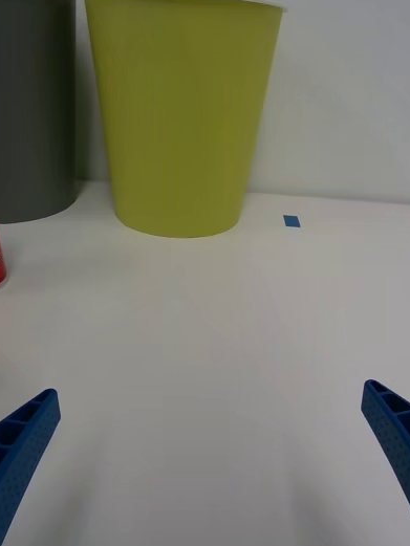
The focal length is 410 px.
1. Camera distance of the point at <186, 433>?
0.237 metres.
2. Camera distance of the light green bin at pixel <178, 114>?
0.385 metres.
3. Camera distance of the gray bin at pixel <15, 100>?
0.400 metres.
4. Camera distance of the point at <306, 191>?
0.605 metres.
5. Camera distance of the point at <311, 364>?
0.295 metres.
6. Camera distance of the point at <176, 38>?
0.346 metres.
